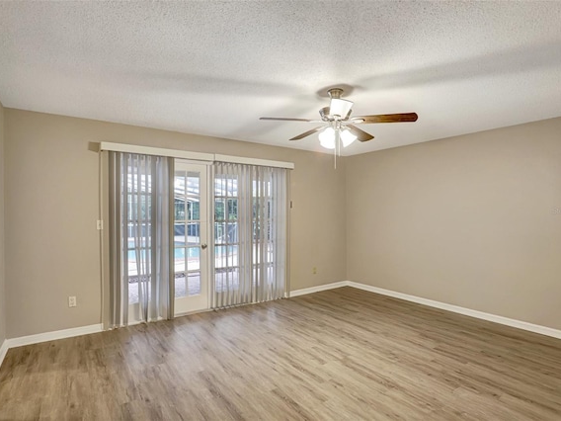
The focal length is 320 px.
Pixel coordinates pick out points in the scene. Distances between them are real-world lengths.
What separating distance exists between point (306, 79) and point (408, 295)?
4.01 m

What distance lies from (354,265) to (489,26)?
15.4 ft

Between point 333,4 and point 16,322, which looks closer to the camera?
point 333,4

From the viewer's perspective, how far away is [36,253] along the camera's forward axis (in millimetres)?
3362

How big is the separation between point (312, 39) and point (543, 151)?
3.40 m

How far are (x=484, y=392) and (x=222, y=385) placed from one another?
6.84 feet

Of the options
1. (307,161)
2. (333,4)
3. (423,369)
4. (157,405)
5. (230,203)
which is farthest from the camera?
(307,161)

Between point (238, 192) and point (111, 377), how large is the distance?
9.21 feet

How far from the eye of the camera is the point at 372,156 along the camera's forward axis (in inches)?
226

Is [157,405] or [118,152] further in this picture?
[118,152]

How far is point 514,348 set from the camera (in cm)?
342

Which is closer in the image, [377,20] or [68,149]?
[377,20]

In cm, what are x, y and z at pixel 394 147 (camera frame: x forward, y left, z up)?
(539, -190, 105)

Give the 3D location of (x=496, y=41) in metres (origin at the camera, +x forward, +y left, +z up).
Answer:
(2.07, -1.37, 1.08)

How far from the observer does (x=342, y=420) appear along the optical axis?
2200mm

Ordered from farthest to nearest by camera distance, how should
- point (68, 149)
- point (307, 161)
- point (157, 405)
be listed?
point (307, 161)
point (68, 149)
point (157, 405)

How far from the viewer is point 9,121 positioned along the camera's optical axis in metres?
3.24

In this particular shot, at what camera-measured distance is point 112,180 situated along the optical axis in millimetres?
3743

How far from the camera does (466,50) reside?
2.20 m

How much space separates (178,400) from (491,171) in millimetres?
4443

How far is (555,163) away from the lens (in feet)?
12.3

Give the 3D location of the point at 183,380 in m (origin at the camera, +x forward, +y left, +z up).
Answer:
(2.67, 0.82, -1.44)

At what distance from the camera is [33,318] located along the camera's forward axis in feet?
11.0
